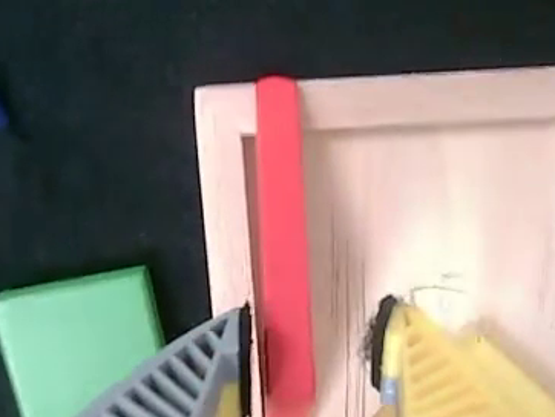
- distance camera to the green square at (x=75, y=345): 15.4 cm
- distance camera to pixel (x=499, y=361): 16.5 cm
- distance camera to pixel (x=330, y=16): 15.0 cm
- distance camera to pixel (x=17, y=29): 14.8 cm
- distance camera to pixel (x=229, y=169): 14.9 cm
- distance camera to pixel (x=212, y=334): 11.7 cm
- measured depth of pixel (x=129, y=48): 14.9 cm
- estimated depth of pixel (x=184, y=160): 15.4 cm
